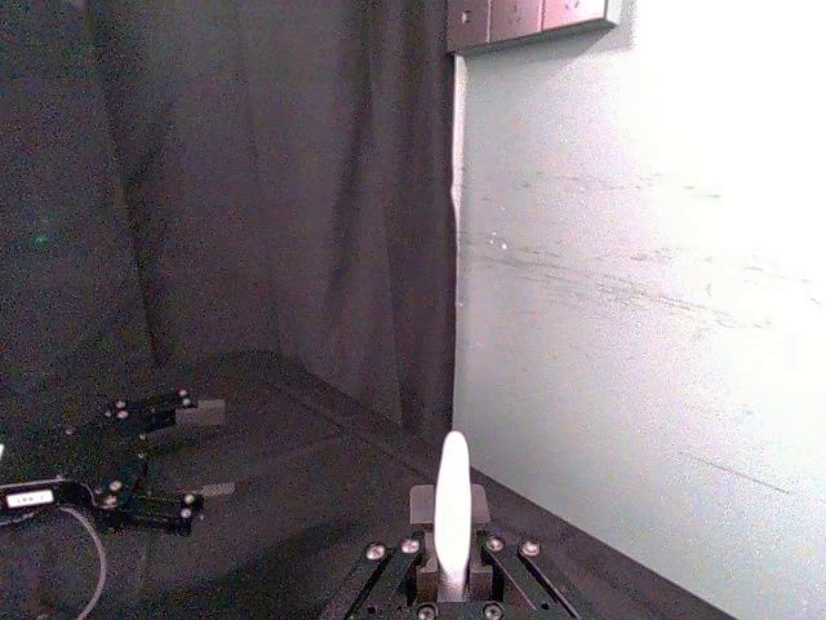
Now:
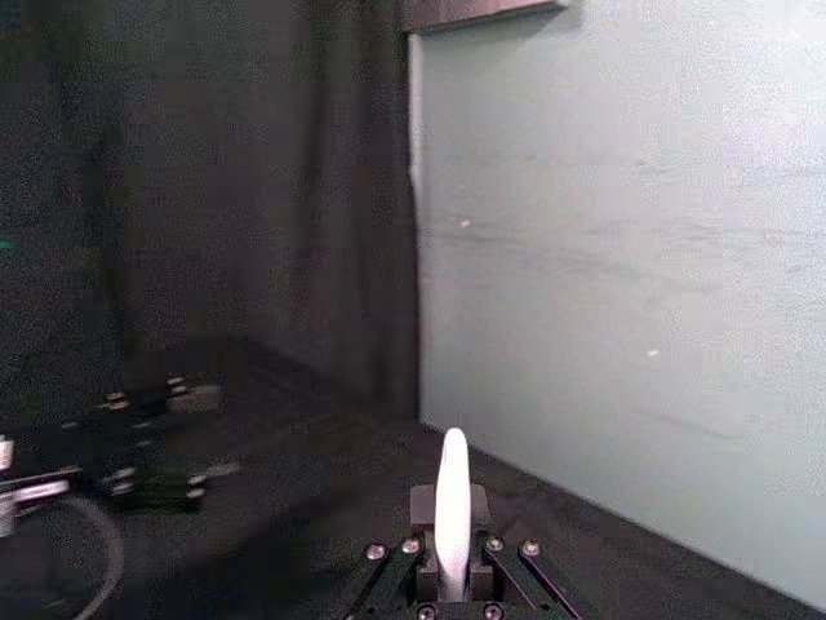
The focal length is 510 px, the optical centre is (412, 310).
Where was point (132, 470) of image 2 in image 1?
[121, 484]
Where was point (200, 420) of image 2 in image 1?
[218, 434]
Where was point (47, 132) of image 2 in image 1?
[95, 143]
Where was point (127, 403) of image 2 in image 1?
[126, 413]
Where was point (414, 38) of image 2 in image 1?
[460, 59]
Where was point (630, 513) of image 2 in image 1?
[674, 568]
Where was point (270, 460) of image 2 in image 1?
[283, 481]
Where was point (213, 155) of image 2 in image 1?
[253, 170]
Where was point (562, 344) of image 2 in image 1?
[602, 377]
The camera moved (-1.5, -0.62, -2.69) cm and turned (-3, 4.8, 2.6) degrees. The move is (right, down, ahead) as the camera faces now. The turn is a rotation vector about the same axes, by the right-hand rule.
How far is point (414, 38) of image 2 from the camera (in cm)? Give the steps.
Match in image 1: (460, 59)
Lens distortion: small
Without the rotation = (460, 59) rotated by (3, -4.8, -2.6) degrees = (406, 25)
Shift in y = 25 - 38 = -13 px
Pixels from centre = 25 - 310 = -285 px
Depth = (focal length * move down - pixels from centre * move ahead) / shift = (510 * (-0.62) - (-285) * (-2.69)) / (-13) = (-316.2 - 766.65) / (-13) = -1082.85 / (-13) = 83.3 cm
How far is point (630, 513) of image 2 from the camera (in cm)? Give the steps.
Match in image 1: (674, 568)
Lens distortion: small
Without the rotation = (674, 568) rotated by (3, -4.8, -2.6) degrees = (627, 516)
Shift in x = 627 - 630 = -3 px, too small to triangulate
Depth by eye ~ 77.3 cm
